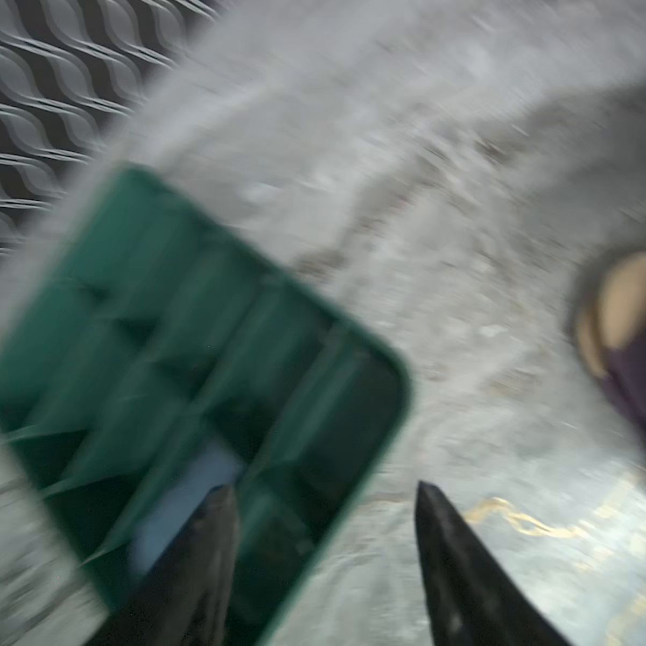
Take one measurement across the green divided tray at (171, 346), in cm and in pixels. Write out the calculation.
Actual size ≈ 22.8 cm
Edge pixels: (84, 567), (283, 271)
Size in the image = sqrt((283 - 84)^2 + (567 - 271)^2) = 357 px
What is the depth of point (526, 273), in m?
0.276
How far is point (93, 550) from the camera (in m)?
0.251
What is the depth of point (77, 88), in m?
0.431
